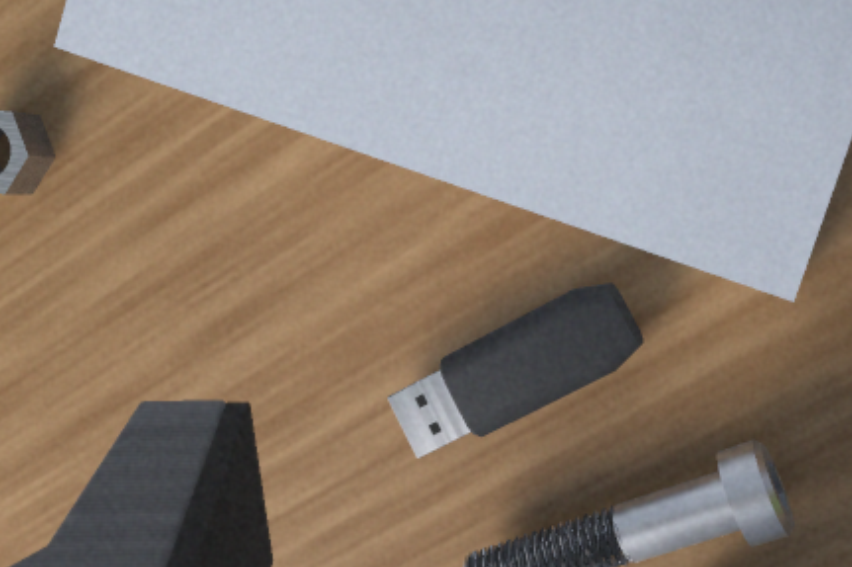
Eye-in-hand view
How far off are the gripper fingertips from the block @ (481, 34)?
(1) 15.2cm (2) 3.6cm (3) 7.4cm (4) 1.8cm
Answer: 3
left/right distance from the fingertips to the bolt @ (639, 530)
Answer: Right: 1.2cm.
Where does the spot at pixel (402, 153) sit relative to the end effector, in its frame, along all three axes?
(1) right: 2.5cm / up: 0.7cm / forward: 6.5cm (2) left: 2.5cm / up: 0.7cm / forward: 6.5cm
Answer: 2
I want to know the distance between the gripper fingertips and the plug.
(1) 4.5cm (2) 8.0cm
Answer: 2
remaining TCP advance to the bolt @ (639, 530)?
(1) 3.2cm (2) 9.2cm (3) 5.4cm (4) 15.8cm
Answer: 3
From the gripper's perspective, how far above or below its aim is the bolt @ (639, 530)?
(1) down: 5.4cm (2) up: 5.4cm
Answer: 1
